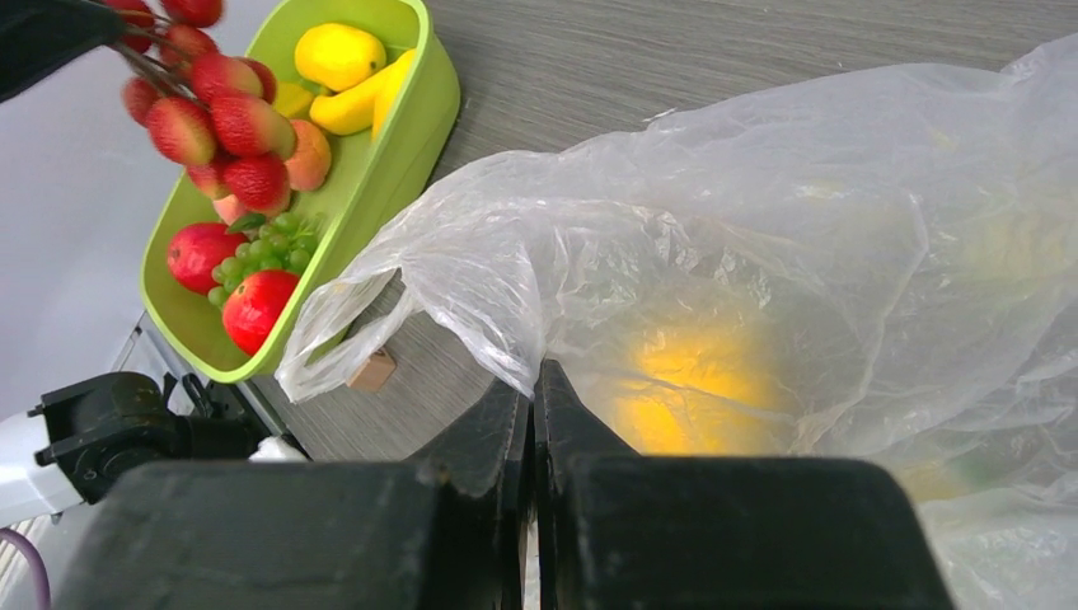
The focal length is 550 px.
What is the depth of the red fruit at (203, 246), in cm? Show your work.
Real span ~ 7.0 cm
Edges: (180, 283), (220, 222)
Span in the image = sqrt((220 - 180)**2 + (283 - 222)**2) = 73 px
Depth = focal length * real span / span in the image = 550 * 7.0 / 73 = 52.7 cm
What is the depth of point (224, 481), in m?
0.034
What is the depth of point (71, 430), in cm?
38.4
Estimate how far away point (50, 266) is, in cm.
60.1
